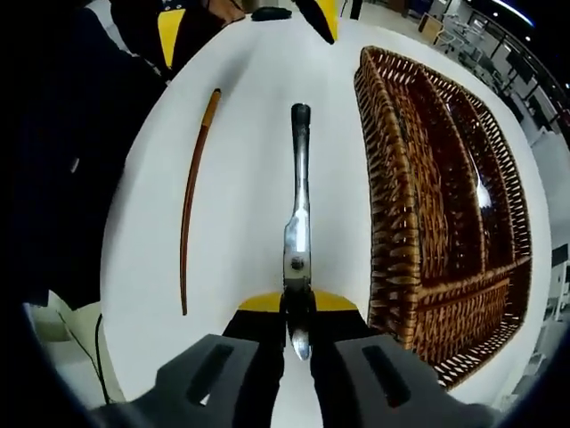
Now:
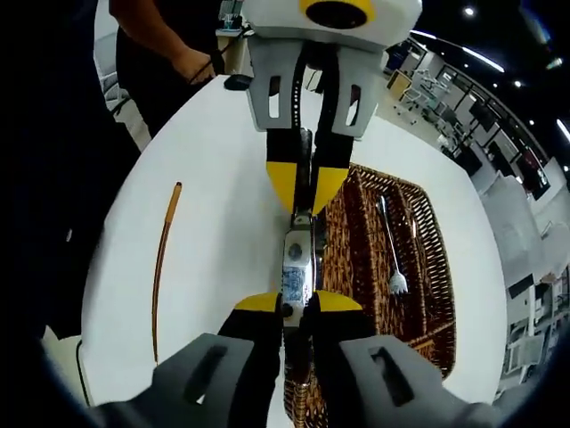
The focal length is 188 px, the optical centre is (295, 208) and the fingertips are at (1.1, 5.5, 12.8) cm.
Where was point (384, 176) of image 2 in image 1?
[448, 80]
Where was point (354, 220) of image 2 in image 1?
[429, 117]
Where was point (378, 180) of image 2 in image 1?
[442, 85]
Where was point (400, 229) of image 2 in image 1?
[474, 138]
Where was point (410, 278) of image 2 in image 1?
[493, 193]
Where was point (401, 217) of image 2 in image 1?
[472, 125]
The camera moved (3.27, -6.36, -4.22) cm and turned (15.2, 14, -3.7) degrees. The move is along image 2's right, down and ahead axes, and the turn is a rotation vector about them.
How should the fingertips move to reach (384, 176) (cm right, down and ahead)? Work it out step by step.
Same point in image 1: (448, 80)
Lens distortion: too large to triangulate
Estimated depth ≈ 28.1 cm
Right of the camera ≈ 14.5 cm
Down from the camera ≈ -5.2 cm
From the fingertips = (right, down, depth) - fingertips = (14.5, -5.2, 28.1) - (1.1, 5.5, 12.8) = (13.4, -10.7, 15.3) cm
Between the fingers? no
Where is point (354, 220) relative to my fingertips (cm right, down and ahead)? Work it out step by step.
Same point in image 1: (429, 117)
Lens distortion: too large to triangulate
Estimated depth ≈ 25.2 cm
Right of the camera ≈ 8.1 cm
Down from the camera ≈ 1.8 cm
From the fingertips = (right, down, depth) - fingertips = (8.1, 1.8, 25.2) - (1.1, 5.5, 12.8) = (7.0, -3.7, 12.4) cm
Between the fingers? no
